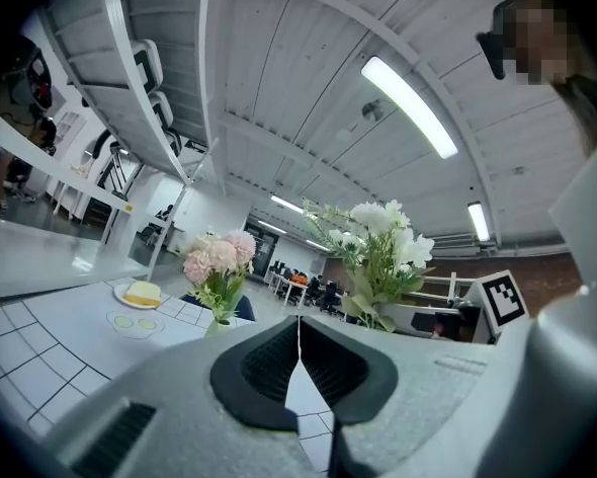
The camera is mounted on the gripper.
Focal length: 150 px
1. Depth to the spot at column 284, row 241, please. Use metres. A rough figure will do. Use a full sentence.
The spot at column 284, row 241 lies at roughly 4.67 metres from the camera.
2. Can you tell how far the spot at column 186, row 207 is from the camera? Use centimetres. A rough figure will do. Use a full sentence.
In this image, the depth of the spot at column 186, row 207 is roughly 405 centimetres.
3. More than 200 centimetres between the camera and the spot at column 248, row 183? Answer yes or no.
yes
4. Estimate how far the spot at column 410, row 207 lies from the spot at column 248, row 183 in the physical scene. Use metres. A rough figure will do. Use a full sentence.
The distance separating the spot at column 248, row 183 and the spot at column 410, row 207 is roughly 3.96 metres.
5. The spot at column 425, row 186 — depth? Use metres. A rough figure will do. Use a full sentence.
From where the picture was taken, the spot at column 425, row 186 is about 1.99 metres away.
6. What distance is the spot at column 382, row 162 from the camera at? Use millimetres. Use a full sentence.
Measured from the camera, the spot at column 382, row 162 is 1967 millimetres away.
